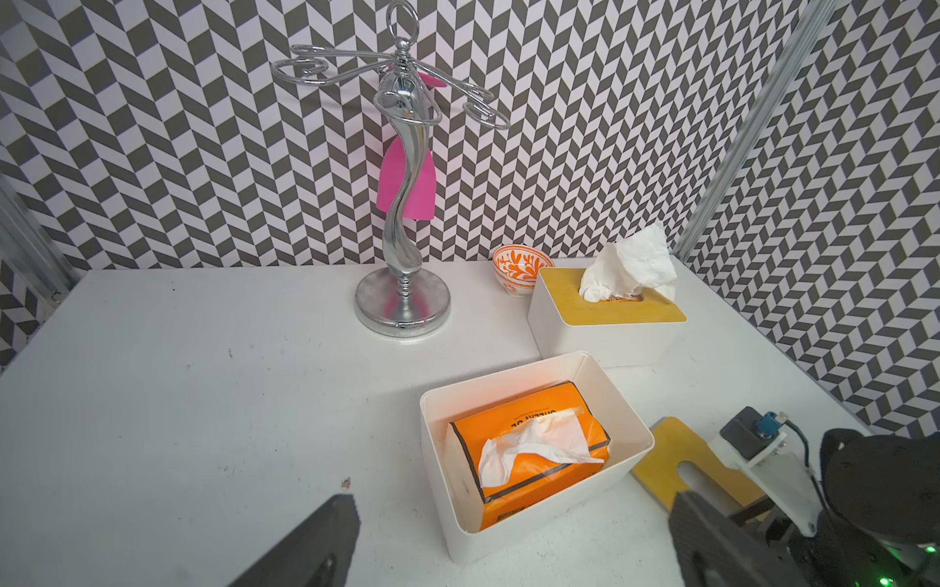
Checking alignment with the orange tissue pack at (539, 483): does the arm go left or right? -> I'm going with right.
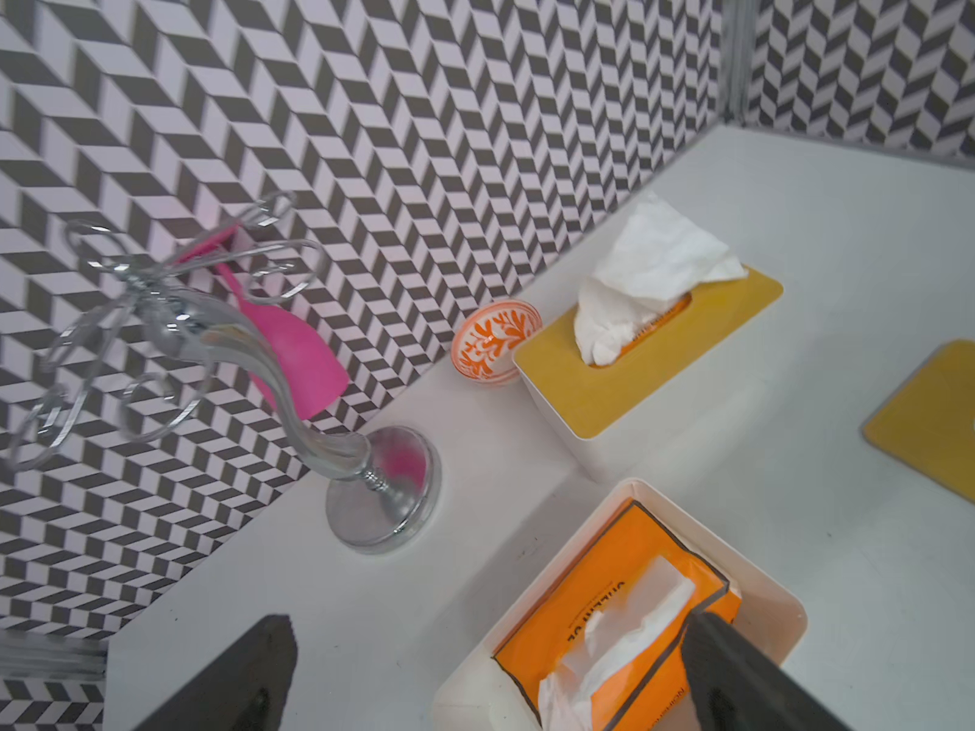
Checking alignment with the pack at (607, 601): does the arm go left or right? -> I'm going with right.
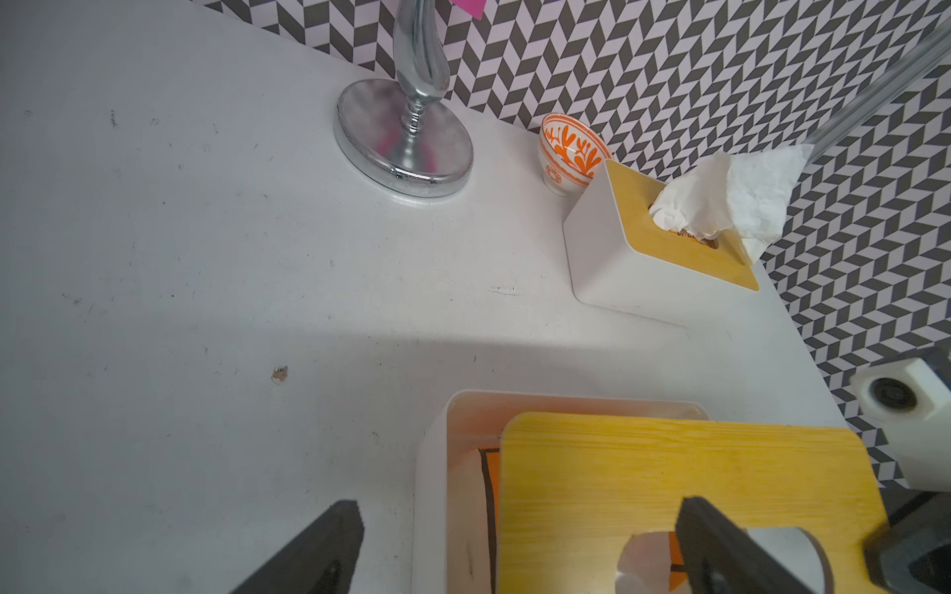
Checking alignment with the lid at (669, 464): does the arm go left or right? -> I'm going with right.
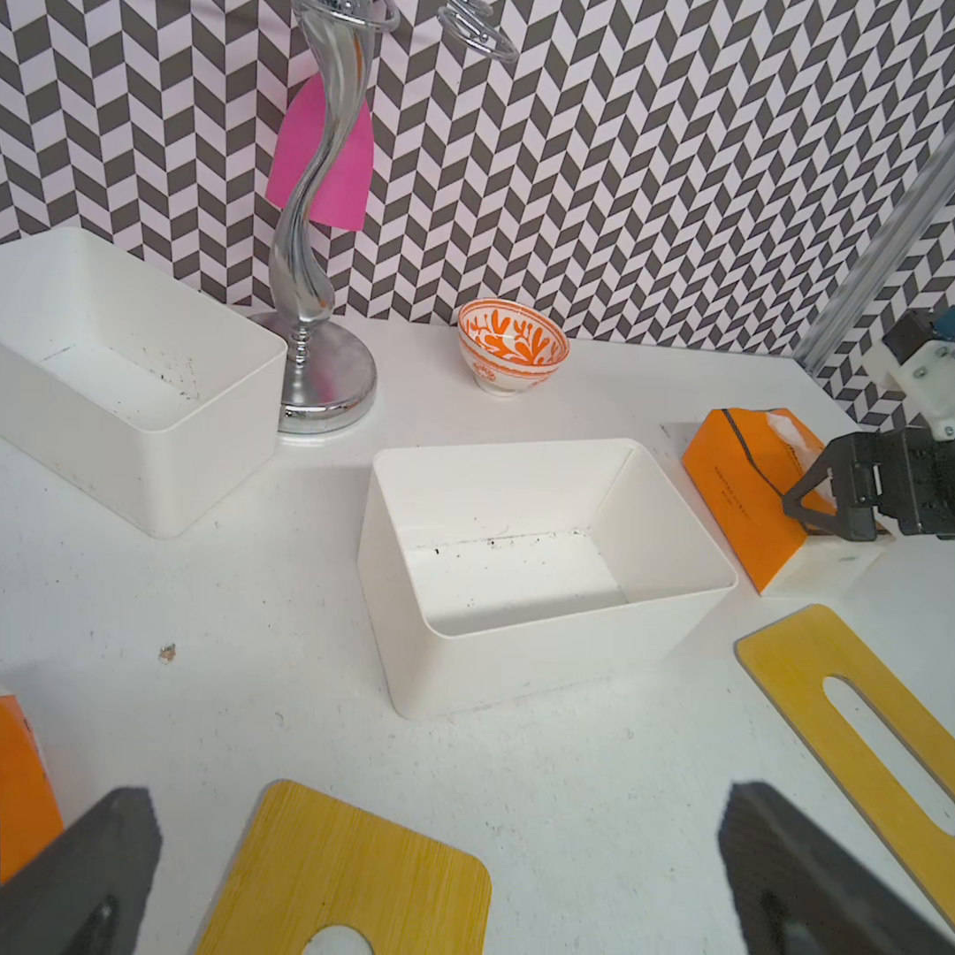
Checking alignment with the yellow lid: does the arm go left or right? -> I'm going with left.
